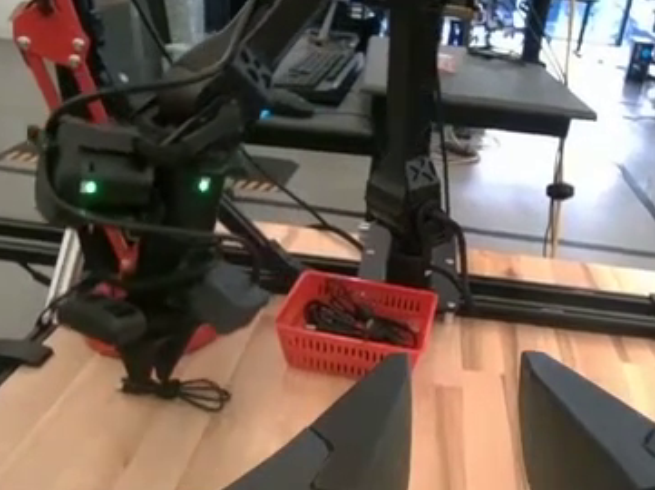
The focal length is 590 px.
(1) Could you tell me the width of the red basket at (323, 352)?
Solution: 0.152 metres
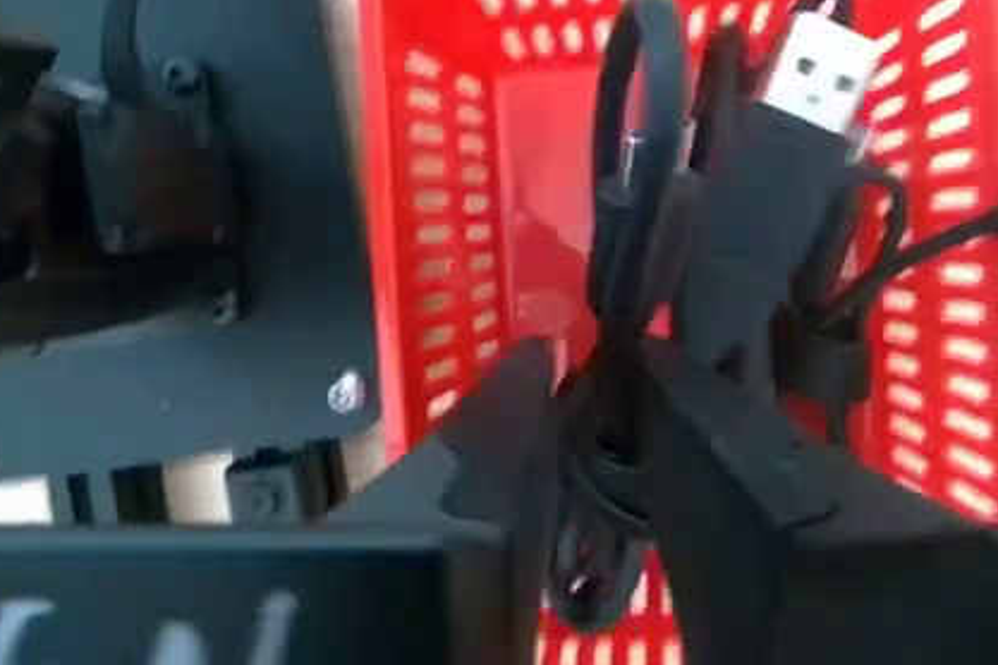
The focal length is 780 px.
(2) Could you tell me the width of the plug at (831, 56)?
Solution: 0.016 metres
